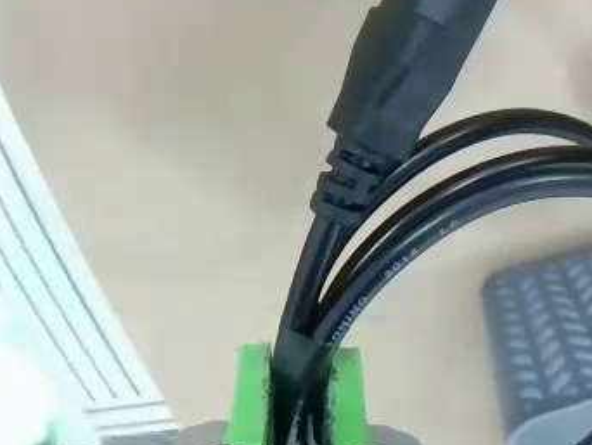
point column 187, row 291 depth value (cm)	40
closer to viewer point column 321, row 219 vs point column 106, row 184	point column 321, row 219
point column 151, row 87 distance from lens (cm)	33
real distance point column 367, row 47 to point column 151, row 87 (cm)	24
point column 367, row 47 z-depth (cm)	11
